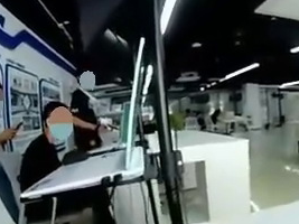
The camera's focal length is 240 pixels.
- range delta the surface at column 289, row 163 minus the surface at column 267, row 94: -1.2 m.
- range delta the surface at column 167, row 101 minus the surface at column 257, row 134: -4.1 m.
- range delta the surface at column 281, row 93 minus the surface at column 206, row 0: 1.5 m.
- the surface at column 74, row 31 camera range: 4.1 m.
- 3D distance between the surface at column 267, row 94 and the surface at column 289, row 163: 1.8 m.
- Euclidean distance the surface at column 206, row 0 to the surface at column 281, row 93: 2.9 m.
